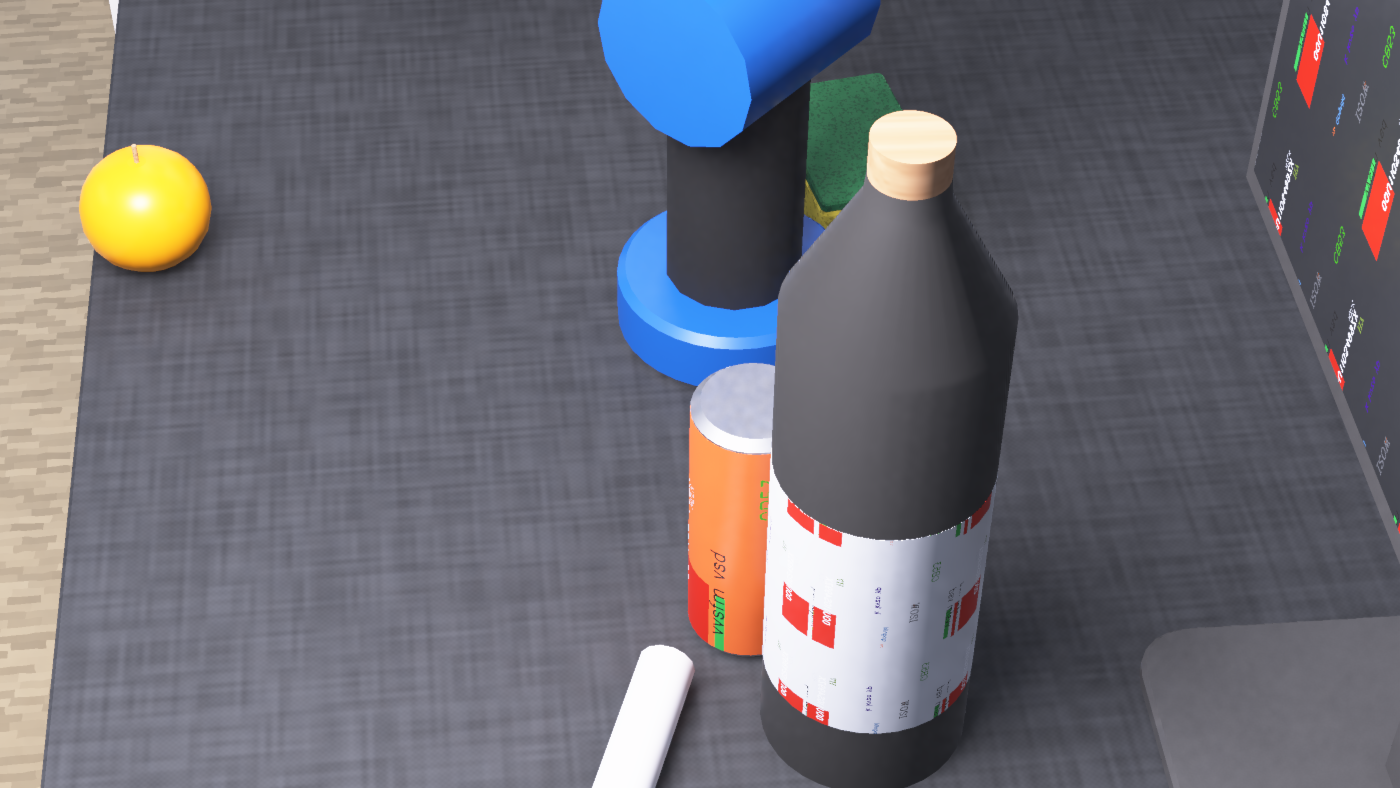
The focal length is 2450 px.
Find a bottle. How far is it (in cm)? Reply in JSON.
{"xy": [883, 471], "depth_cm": 89.0}
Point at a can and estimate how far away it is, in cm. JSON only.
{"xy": [730, 506], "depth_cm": 100.7}
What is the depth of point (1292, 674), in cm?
105.9
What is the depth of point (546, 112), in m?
1.359
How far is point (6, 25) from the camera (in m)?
2.709
